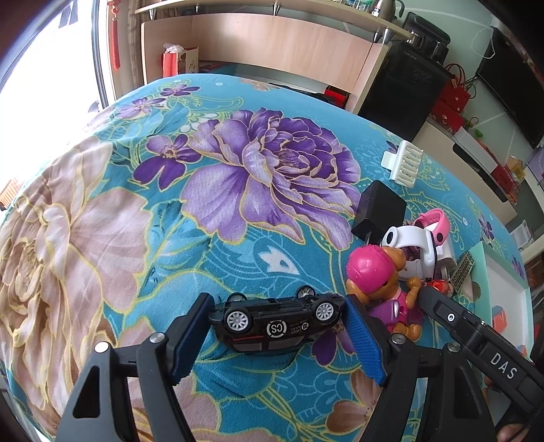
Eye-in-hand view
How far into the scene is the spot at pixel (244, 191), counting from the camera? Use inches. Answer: About 6.7 inches from the camera.
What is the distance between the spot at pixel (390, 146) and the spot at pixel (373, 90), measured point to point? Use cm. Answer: They're about 93.6 centimeters apart.
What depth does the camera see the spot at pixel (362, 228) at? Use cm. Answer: Roughly 16.2 centimeters.
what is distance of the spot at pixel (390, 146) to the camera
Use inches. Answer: 10.4 inches, roughly.
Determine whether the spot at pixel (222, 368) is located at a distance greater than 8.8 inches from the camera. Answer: No
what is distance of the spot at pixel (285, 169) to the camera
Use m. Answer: Maybe 0.195 meters.
